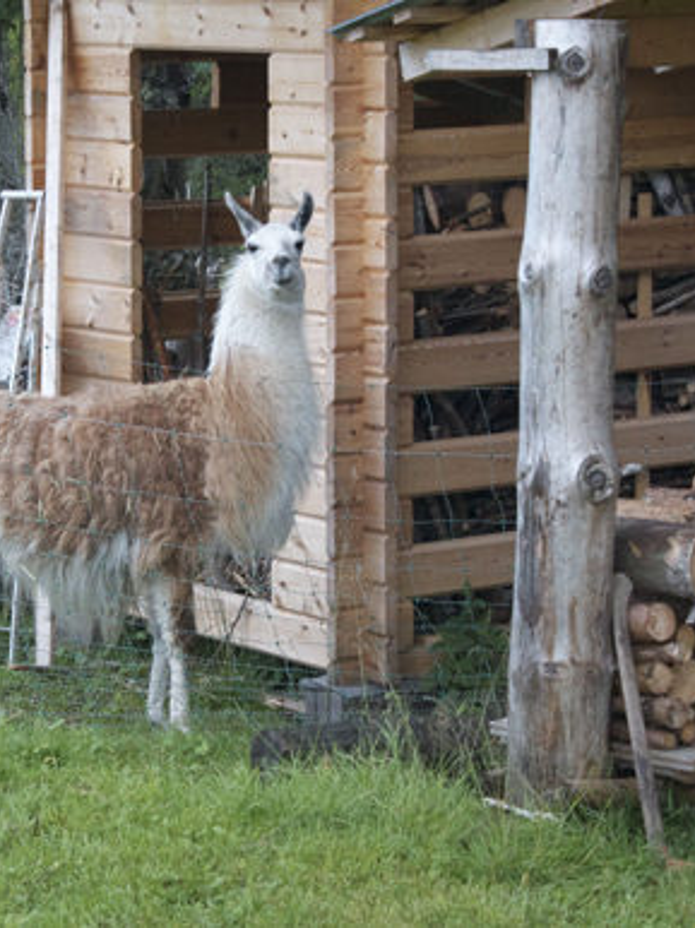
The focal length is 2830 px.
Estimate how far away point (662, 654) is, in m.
9.102
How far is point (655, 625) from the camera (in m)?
9.094
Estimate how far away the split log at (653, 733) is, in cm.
914.8
